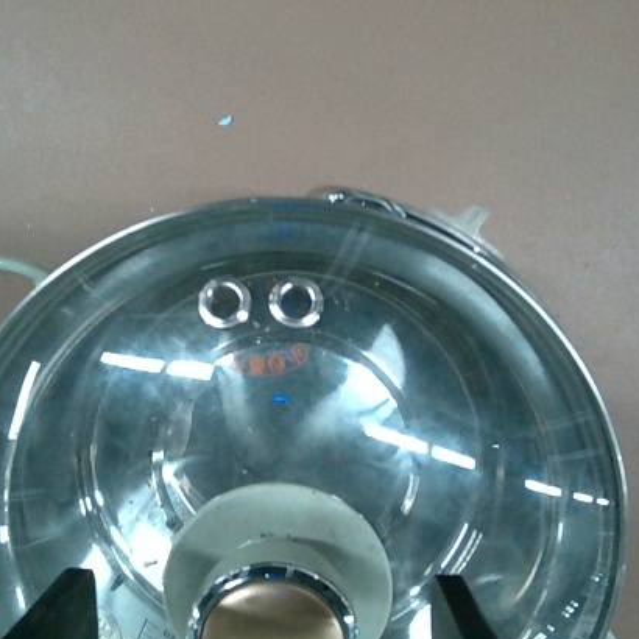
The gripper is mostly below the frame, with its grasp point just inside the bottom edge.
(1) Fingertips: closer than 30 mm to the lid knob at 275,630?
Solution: Yes
